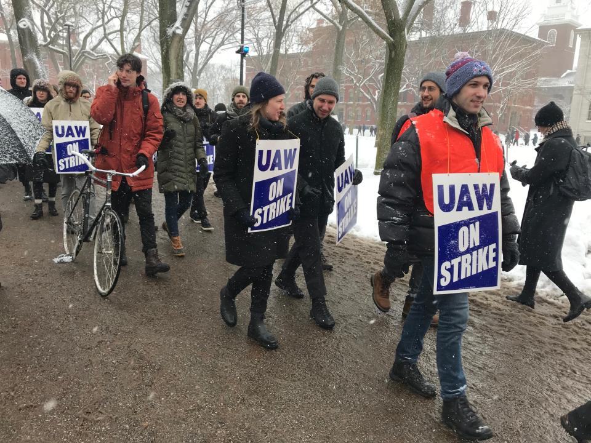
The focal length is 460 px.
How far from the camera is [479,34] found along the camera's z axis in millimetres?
29875

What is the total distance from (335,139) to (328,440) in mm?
2617

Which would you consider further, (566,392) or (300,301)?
(300,301)

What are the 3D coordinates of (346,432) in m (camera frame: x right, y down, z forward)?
(0.30, 1.25, 2.71)

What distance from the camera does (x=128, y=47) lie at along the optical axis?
37.2 m

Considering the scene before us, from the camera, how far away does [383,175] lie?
111 inches

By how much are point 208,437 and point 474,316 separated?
3.03 m

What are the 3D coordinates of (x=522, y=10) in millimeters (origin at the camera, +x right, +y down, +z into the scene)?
(12520, -11637, 25250)

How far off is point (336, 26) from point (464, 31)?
12849 mm

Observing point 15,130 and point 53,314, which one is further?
point 53,314

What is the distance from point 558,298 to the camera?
17.0 feet

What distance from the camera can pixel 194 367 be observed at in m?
3.31

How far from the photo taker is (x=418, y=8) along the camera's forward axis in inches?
439

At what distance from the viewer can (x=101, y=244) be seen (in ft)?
15.0

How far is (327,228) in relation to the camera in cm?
786

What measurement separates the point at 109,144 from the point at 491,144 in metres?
3.86

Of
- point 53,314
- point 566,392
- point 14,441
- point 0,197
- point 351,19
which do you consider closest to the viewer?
point 14,441

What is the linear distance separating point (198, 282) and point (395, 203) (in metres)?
2.96

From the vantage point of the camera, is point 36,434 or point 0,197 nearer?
point 36,434

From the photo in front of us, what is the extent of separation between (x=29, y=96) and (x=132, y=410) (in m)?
8.20

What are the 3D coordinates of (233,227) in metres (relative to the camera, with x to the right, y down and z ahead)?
(-0.47, 0.04, 3.50)

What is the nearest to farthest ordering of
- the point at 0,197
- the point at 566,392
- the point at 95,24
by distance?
the point at 566,392 < the point at 0,197 < the point at 95,24

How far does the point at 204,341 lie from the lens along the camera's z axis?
12.2 ft
